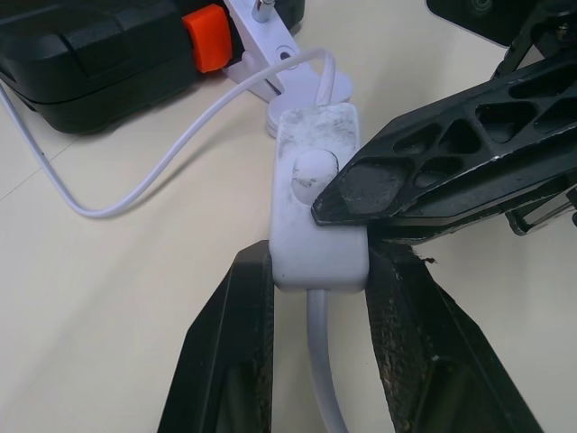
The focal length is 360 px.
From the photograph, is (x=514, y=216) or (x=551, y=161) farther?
(x=514, y=216)

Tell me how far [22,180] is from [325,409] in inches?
10.04

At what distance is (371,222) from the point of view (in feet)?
0.275

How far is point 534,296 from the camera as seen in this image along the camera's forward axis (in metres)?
0.183

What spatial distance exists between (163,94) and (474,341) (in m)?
0.257

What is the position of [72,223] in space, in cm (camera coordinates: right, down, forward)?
(-13.4, 0.3, 21.8)

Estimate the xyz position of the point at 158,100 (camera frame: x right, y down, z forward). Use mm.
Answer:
(-96, -86, 259)

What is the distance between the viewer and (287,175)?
96mm

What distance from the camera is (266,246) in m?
0.093

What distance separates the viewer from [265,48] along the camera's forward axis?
9.32 inches

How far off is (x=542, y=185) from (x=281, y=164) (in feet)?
0.200

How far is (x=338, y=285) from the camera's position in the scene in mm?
85

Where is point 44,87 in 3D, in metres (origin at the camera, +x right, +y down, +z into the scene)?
(-0.150, -0.080, 0.214)

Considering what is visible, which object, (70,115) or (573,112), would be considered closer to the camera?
(573,112)

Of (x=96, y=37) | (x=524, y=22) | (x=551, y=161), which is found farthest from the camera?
(x=96, y=37)

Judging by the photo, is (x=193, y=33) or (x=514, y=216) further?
(x=193, y=33)

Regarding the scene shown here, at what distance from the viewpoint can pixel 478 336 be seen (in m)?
0.065

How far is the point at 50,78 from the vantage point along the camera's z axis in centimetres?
21.0

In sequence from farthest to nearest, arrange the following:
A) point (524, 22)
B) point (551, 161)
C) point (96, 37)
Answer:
1. point (96, 37)
2. point (524, 22)
3. point (551, 161)

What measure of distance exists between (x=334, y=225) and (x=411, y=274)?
0.022m

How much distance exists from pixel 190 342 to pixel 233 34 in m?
0.242

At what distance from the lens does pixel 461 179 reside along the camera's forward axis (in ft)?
0.241
